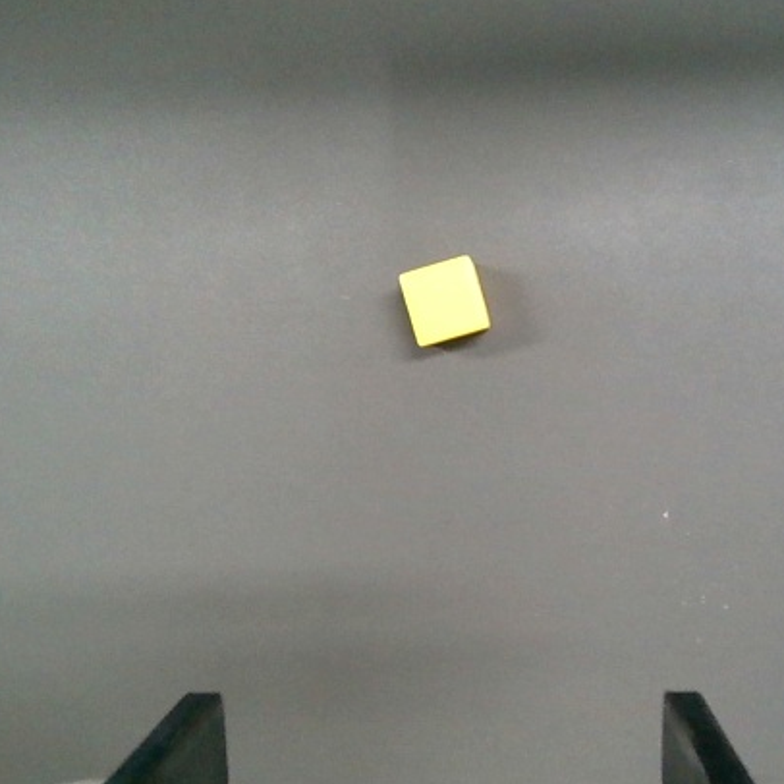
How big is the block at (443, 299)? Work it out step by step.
Physical size ≈ 5.5 cm
Endpoints: (433, 262), (456, 342)
Size in the image = sqrt((456 - 433)^2 + (342 - 262)^2) = 83 px
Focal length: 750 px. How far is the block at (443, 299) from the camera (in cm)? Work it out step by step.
Depth = focal length * physical size / size in the image = 750 * 5.5 / 83 = 49.7 cm
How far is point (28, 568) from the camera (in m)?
0.593
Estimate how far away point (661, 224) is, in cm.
53.5
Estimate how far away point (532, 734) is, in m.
0.595
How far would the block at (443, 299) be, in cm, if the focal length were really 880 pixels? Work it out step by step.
Depth = focal length * physical size / size in the image = 880 * 5.5 / 83 = 58.3 cm
